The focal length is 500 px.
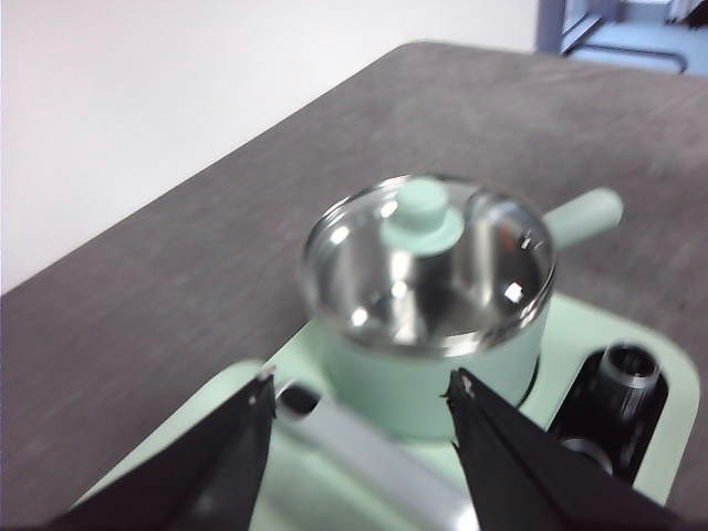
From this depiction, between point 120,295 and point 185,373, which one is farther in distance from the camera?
point 120,295

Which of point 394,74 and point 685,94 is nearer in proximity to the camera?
point 685,94

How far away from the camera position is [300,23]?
2.535 feet

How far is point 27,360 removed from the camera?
492 millimetres

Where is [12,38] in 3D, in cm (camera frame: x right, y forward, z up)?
(-33.9, 48.5, 22.1)

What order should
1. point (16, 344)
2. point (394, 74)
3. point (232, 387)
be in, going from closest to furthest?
point (232, 387), point (16, 344), point (394, 74)

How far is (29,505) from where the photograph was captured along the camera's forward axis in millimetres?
377

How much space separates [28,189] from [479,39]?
3.443 feet

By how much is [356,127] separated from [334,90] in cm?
15.6

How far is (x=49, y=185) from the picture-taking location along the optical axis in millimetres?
566

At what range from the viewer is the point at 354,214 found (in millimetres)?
340

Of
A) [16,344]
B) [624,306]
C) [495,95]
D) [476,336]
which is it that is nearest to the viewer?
[476,336]

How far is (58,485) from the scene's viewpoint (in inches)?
15.25

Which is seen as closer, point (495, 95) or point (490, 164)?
point (490, 164)

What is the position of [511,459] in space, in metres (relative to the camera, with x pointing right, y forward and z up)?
(0.024, 0.082, -0.031)

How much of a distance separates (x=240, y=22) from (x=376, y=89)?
259 millimetres

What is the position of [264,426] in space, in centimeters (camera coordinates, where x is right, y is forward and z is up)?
(-2.2, 11.2, -3.6)

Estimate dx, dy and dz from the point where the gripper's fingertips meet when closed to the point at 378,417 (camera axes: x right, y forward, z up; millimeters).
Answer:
(9, 183, -63)

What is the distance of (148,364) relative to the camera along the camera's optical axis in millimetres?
466

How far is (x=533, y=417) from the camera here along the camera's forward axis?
0.321 metres

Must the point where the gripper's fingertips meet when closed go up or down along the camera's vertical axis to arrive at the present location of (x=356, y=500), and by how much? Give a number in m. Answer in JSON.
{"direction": "down", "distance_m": 0.092}

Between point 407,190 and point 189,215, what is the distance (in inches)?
16.82

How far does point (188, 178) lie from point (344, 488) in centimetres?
56.2

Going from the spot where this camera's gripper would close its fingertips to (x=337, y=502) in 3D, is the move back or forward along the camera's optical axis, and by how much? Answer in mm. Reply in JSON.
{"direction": "forward", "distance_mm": 139}

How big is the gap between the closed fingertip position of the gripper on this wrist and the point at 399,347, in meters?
0.145

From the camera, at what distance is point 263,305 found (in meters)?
0.507

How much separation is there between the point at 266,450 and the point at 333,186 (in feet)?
1.845
